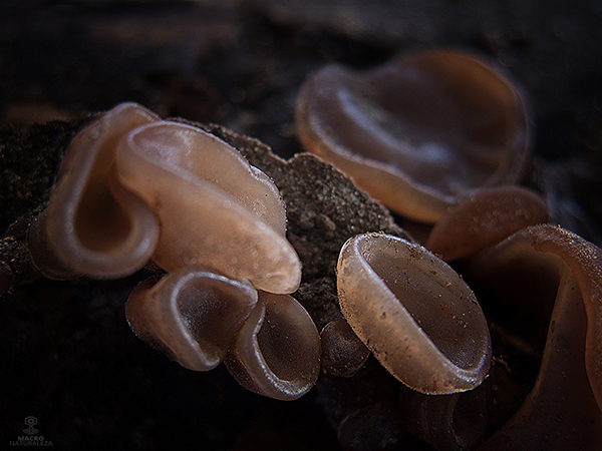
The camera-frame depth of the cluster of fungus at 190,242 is 6.6 cm.
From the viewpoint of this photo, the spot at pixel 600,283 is 6.9 cm away.
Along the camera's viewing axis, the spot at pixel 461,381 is 6.6 cm out.
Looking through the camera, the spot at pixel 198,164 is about 6.8 cm away.
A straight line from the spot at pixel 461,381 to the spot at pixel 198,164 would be 4.1 cm long.
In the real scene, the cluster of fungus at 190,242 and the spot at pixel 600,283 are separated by 5.1 cm, point to point.
